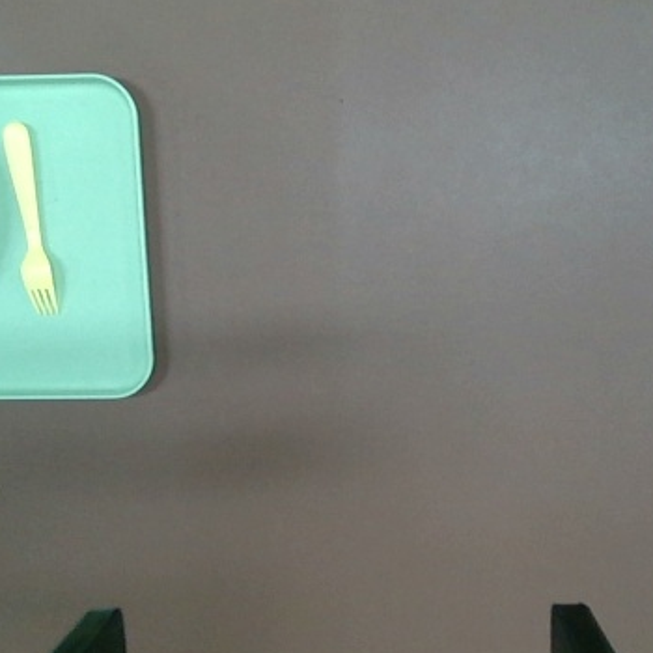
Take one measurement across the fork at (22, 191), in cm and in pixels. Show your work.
Actual size ≈ 15.7 cm
Edge pixels: (11, 122), (43, 313)
Apparent size = √((43 - 11)² + (313 - 122)²) = 194 px
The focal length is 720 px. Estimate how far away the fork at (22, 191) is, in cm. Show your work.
Depth = focal length · actual size / apparent size = 720 · 15.7 / 194 = 58.3 cm
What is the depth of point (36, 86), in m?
0.579
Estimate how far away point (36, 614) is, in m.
0.660
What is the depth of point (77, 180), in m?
0.592
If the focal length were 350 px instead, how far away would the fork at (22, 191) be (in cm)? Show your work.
Depth = focal length · actual size / apparent size = 350 · 15.7 / 194 = 28.3 cm
